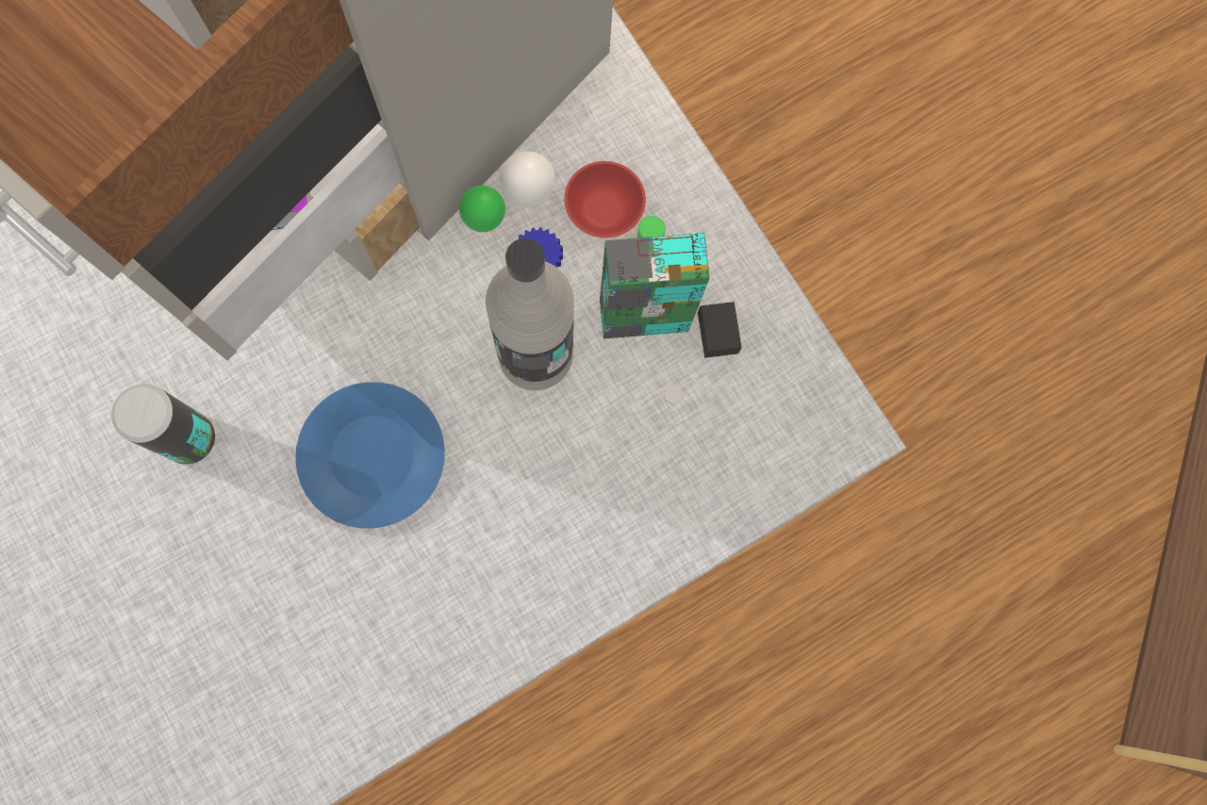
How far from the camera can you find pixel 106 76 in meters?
0.797

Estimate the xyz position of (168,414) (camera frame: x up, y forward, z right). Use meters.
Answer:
(-0.010, 1.004, -0.383)

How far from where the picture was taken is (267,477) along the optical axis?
1.128m

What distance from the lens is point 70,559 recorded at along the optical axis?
1106 millimetres

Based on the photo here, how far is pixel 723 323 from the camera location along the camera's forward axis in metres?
1.148

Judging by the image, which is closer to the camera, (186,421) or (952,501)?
(186,421)

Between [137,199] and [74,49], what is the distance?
15.5cm

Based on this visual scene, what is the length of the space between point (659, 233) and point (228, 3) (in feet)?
1.872

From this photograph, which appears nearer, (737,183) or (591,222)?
(591,222)

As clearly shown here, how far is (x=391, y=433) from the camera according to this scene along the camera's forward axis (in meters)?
1.137

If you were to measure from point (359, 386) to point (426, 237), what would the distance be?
0.560 feet

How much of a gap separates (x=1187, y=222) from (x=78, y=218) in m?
1.983

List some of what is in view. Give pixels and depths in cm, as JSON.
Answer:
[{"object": "can", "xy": [162, 424], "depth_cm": 100.1}, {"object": "ball", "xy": [482, 208], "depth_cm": 114.4}]

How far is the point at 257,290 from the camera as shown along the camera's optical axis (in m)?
0.969

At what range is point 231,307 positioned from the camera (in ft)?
3.118

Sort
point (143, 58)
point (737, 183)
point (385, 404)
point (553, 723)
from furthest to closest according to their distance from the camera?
point (737, 183), point (553, 723), point (385, 404), point (143, 58)

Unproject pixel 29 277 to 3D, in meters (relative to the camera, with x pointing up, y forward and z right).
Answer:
(0.127, 1.162, -0.584)

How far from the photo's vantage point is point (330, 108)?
85.3 centimetres
